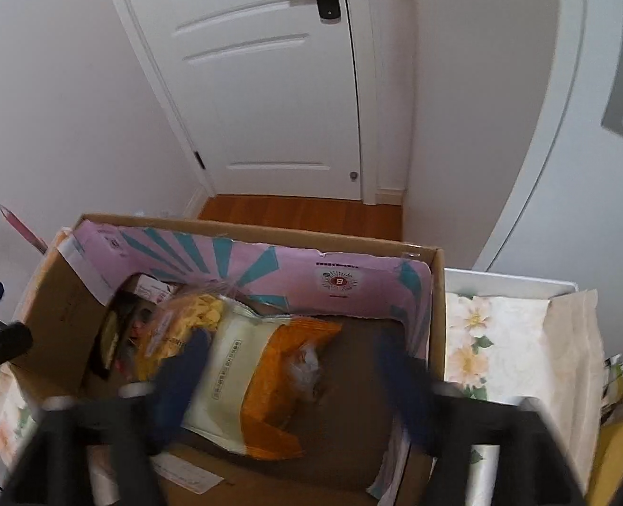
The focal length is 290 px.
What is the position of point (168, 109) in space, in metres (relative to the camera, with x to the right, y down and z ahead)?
(-0.601, -0.624, 1.029)

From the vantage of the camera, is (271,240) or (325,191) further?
(325,191)

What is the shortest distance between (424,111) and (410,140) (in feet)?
1.274

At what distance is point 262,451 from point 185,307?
11.5 cm

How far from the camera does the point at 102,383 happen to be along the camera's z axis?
215 mm

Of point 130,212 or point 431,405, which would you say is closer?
point 431,405

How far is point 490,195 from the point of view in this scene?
21.7 centimetres

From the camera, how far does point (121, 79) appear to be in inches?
30.25

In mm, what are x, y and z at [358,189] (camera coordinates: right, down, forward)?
(212, -283, 1273)

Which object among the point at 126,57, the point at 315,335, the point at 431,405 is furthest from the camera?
the point at 126,57

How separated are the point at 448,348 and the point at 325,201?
3.894ft

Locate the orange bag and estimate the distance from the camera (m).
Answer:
[270,389], 0.163 m

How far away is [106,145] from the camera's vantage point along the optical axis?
798 mm

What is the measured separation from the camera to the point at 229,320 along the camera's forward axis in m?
0.197

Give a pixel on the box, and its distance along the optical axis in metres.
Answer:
(270, 502), 0.115 metres

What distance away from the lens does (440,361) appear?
0.380ft

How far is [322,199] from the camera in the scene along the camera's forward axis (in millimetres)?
1361

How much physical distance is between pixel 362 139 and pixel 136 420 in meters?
1.112

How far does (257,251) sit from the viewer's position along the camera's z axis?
18.3 centimetres
